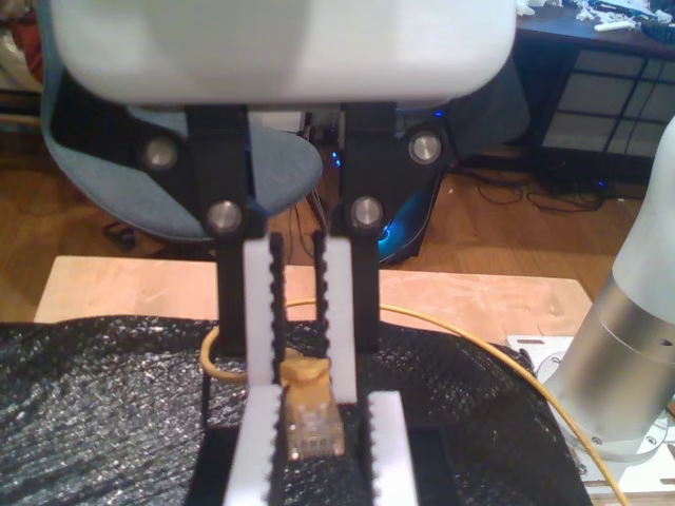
Along the camera's viewing axis, pixel (622, 84) is 2.37 metres out.
Pixel (569, 162) appears at a camera distance of 2.62 metres.
Comparing pixel (4, 172) and pixel (390, 436), the smaller distance from the camera belongs to pixel (390, 436).
